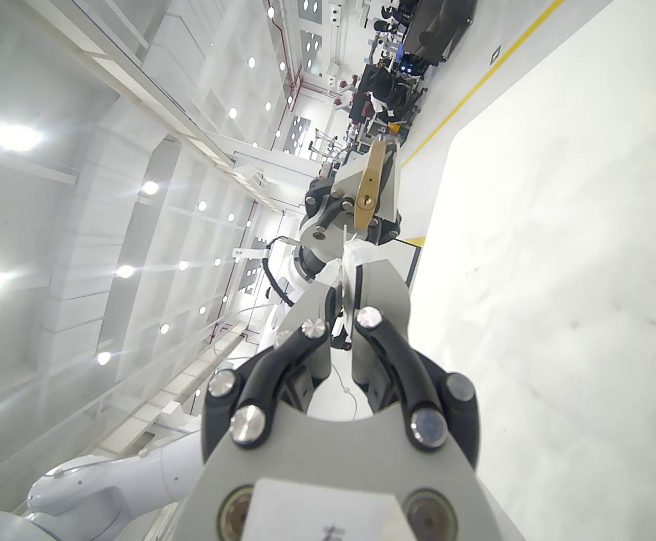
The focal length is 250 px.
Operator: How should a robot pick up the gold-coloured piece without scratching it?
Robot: Grip its sides gently and evenly.
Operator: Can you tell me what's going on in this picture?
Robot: Two robot grippers face each other beside a white surface in a large, bright indoor space, and the farther one has a gold-coloured piece with a keyhole-like opening at its jaws.
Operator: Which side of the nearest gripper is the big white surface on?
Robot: The big white surface is to the right of the nearest gripper.
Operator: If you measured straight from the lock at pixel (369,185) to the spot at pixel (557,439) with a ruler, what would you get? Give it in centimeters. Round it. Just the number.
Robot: 29
